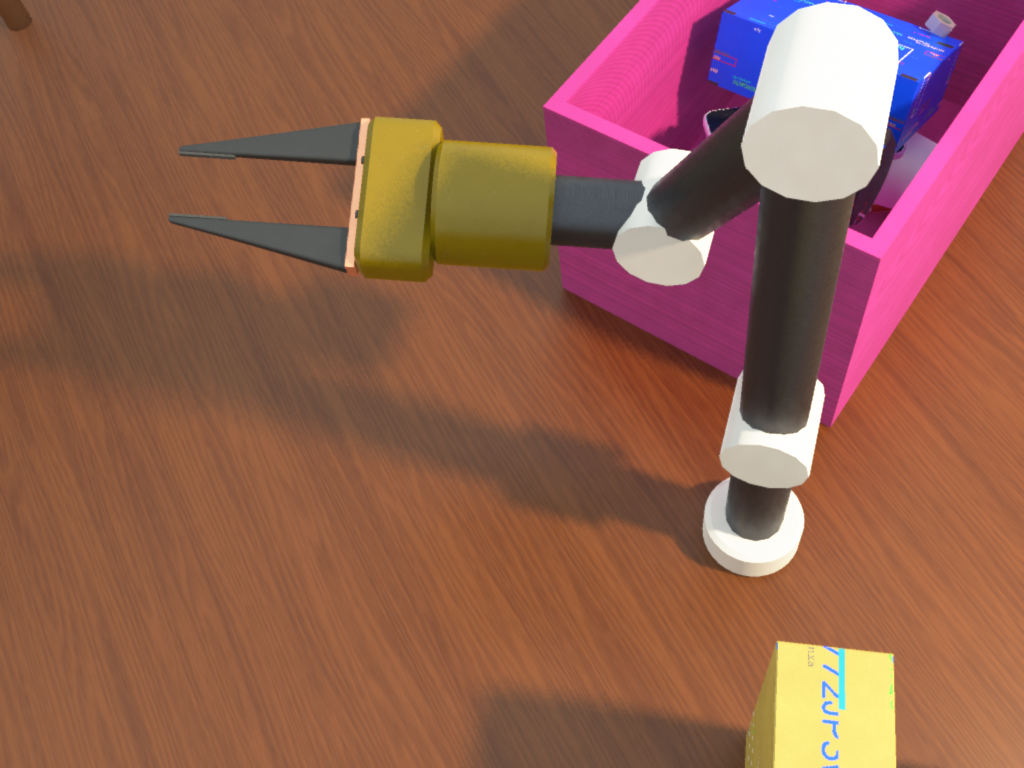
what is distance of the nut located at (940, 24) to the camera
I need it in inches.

34 inches

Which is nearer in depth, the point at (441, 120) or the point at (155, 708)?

the point at (155, 708)

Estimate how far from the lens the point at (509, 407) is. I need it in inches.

36 inches

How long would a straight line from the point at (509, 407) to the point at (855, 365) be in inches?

11 inches

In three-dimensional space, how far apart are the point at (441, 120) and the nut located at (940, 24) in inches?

18 inches

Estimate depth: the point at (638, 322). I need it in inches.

37 inches

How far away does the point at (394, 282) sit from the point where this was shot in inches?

39 inches

